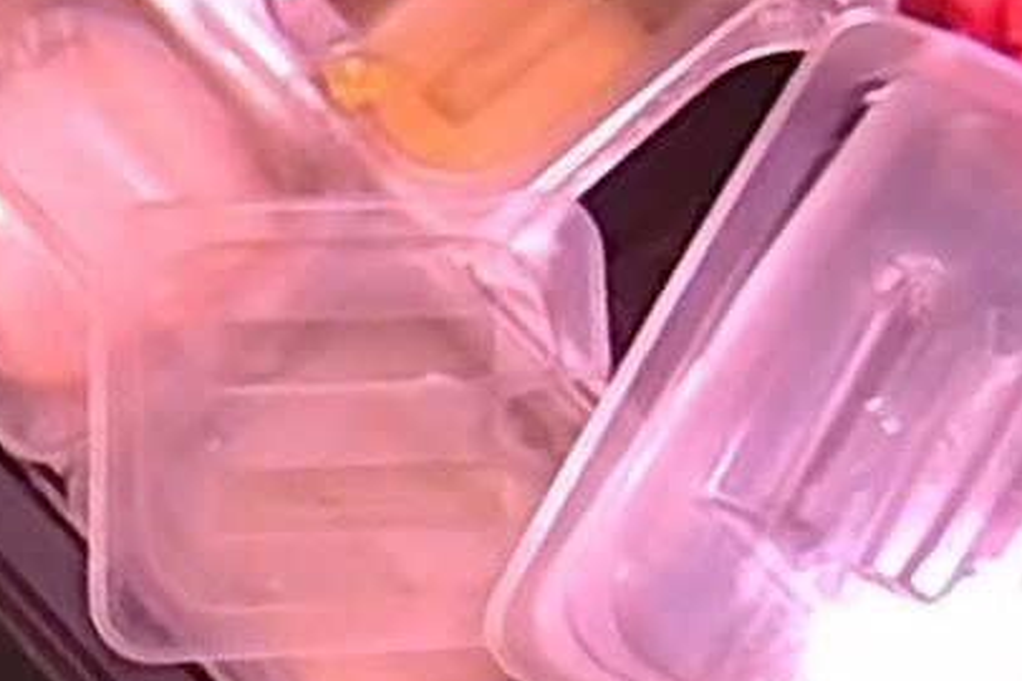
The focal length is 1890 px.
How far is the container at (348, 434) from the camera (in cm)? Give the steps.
Edge pixels: (89, 398), (600, 398)
True size ≈ 18.1 cm
Size in pixels = 600 - 89 = 511 px
Depth = focal length * true size / size in pixels = 1890 * 18.1 / 511 = 66.9 cm
